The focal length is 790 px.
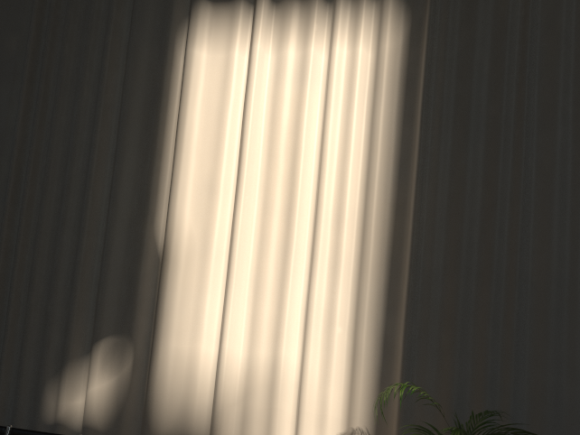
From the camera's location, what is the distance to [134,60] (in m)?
6.84

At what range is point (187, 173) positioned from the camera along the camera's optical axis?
650cm

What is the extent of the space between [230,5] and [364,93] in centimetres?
140

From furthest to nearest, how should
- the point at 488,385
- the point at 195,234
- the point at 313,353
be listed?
the point at 195,234
the point at 313,353
the point at 488,385

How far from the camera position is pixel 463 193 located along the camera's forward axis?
231 inches

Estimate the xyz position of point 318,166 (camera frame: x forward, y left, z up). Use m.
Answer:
(6.29, -0.22, 0.39)

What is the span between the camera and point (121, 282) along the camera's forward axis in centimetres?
648

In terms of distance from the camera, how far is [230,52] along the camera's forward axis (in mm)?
6637

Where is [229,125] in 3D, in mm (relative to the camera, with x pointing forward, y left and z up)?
(6506, 497, 737)

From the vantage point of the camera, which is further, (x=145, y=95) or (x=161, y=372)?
(x=145, y=95)

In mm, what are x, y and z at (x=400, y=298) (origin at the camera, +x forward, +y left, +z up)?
(5859, -811, -597)

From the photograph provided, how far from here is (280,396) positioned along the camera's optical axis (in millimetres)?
5890

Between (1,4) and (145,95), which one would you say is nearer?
(145,95)

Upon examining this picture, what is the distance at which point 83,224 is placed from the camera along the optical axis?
21.7ft

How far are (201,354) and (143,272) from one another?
0.85 meters

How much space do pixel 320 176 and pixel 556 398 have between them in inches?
92.5

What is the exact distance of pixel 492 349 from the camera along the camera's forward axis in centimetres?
559

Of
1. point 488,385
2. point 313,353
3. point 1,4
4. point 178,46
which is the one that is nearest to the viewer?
point 488,385

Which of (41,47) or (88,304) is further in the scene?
(41,47)

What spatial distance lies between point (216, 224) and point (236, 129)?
80cm

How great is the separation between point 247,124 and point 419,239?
1.64 m

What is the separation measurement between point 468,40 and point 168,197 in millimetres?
2638

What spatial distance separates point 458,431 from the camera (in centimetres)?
442
